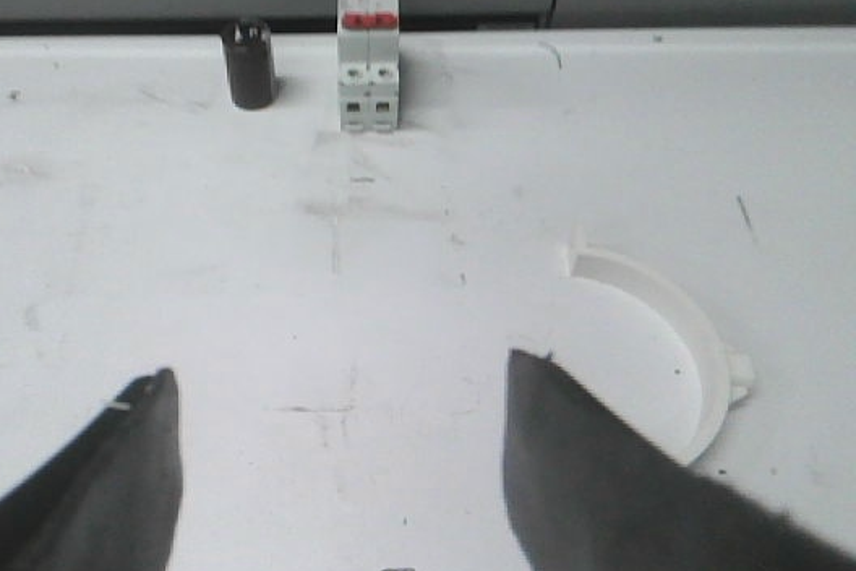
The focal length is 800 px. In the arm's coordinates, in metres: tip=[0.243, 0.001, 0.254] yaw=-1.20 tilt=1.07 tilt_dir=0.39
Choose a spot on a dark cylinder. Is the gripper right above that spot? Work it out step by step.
Dark cylinder: at (245, 38)
Spot straight below the gripper: below the image
Offset right in the image ≈ -0.064 m
Offset up in the image ≈ 0.333 m
Image right, in the arm's axes = (cos(yaw), sin(yaw)) = (cos(-1.20), sin(-1.20)) = (0.362, -0.932)
Image up, in the arm's axes = (-sin(yaw), cos(yaw)) = (0.932, 0.362)
Move = offset right × image right + offset up × image up = -0.064 × (0.362, -0.932) + 0.333 × (0.932, 0.362) = (0.287, 0.180) m
Target = tip + move = (0.243, 0.001) + (0.287, 0.180) = (0.530, 0.181) m
Distance to move = √(0.287² + 0.180²) = 0.339 m
Lined up (within 0.02 m)? 0.339 ≥ 0.02, so no
